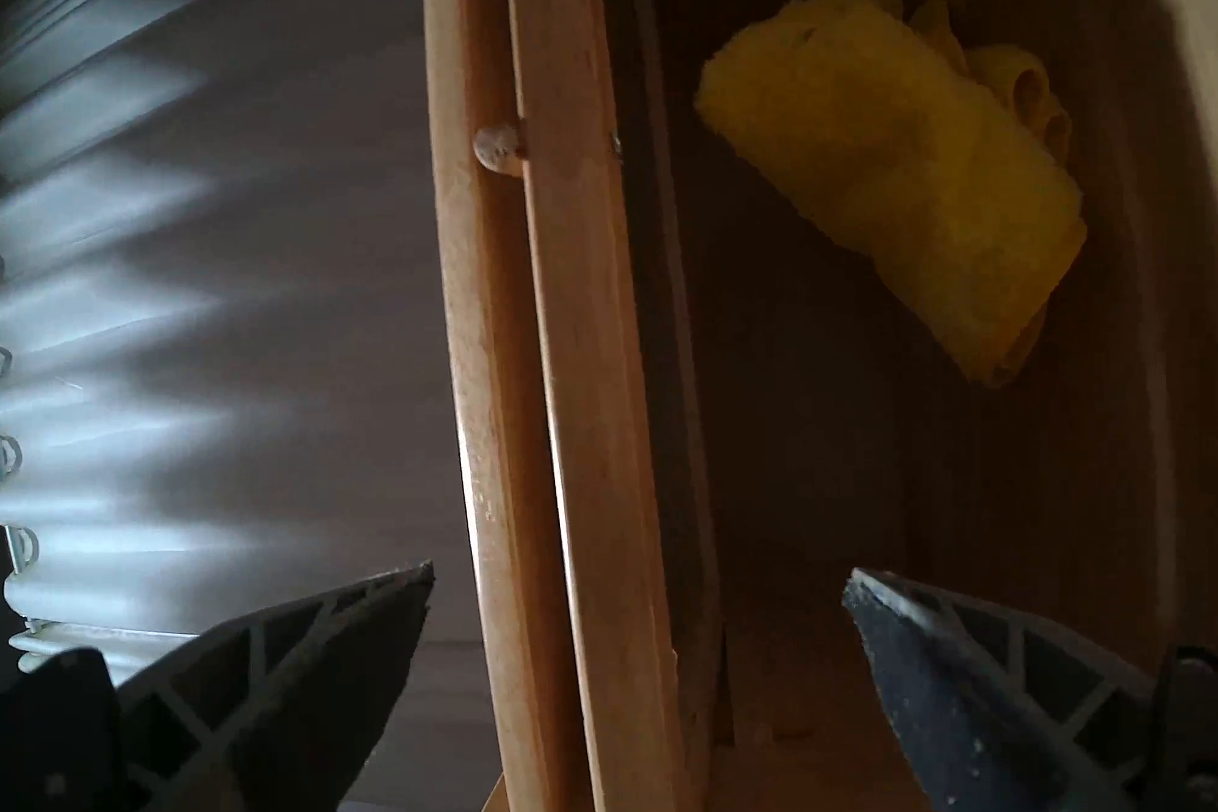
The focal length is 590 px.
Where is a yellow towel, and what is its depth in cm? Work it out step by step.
Position in the image: (888, 149)
Edges: (837, 241), (986, 87)
Size in pixels = √((986 - 837)² + (241 - 87)²) = 214 px
Real size ≈ 7.8 cm
Distance from the camera = focal length · real size / size in pixels = 590 · 7.8 / 214 = 21.5 cm
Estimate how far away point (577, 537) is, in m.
0.13
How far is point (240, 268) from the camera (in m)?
1.04
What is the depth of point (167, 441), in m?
1.12
